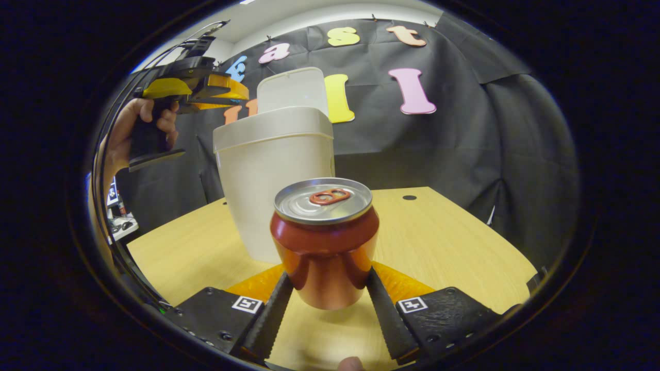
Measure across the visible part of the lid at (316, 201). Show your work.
Physical span ≈ 5.3 cm
Edge pixels: (275, 201), (371, 201)
Span in the image = 371 − 275 = 96 px
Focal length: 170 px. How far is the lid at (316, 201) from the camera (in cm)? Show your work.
Depth = focal length × physical span / span in the image = 170 × 5.3 / 96 = 9.4 cm
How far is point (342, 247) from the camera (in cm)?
7.6
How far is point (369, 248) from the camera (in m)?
0.09
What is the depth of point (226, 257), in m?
0.30
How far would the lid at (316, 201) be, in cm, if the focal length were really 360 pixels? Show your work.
Depth = focal length × physical span / span in the image = 360 × 5.3 / 96 = 19.9 cm
